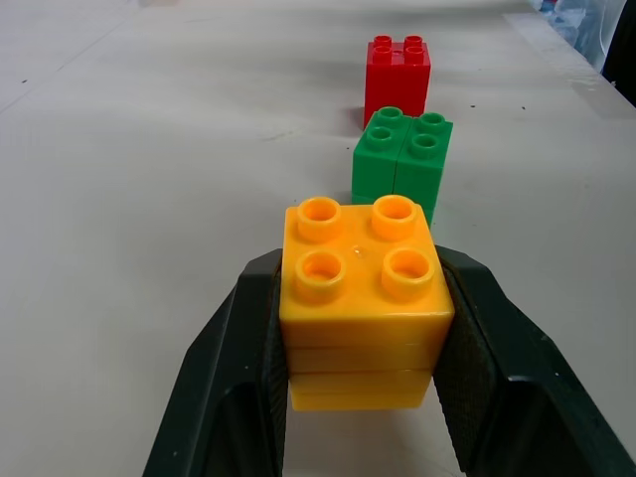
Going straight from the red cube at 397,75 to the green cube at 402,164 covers 7.7cm.
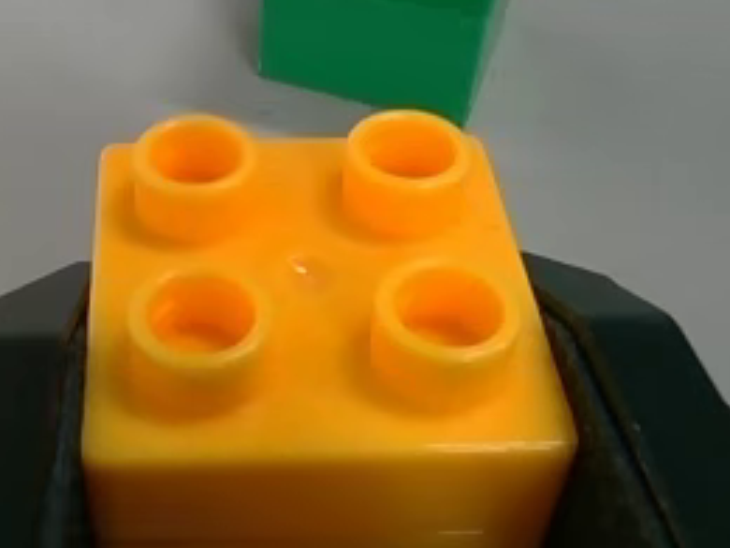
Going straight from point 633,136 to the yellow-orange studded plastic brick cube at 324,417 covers 10.0cm.
